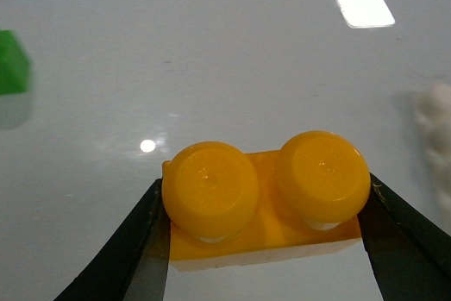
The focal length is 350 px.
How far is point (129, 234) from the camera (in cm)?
7.6
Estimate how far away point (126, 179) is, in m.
0.234
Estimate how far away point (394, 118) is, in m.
0.277
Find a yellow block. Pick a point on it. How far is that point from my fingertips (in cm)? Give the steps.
Where the fingertips would meet: at (252, 175), depth ≈ 10.2 cm
Yellow block: at (238, 207), depth ≈ 8.3 cm
Ahead = object depth − fingertip depth = 8.3 − 10.2 = -1.9 cm
Right of the fingertips ≈ -0.5 cm
Down from the fingertips ≈ 0.4 cm
Distance = √(ahead² + right² + down²) = √((-1.9)² + (-0.5)² + 0.4²) = 2.0 cm
